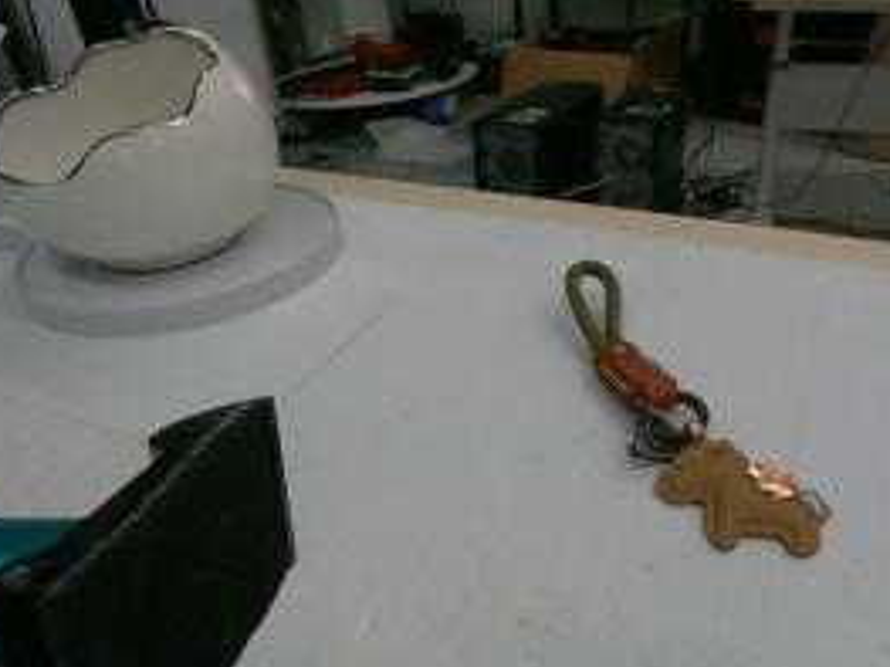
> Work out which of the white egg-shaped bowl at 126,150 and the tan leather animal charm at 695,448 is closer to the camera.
tan leather animal charm
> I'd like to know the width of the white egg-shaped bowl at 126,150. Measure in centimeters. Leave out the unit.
13.0
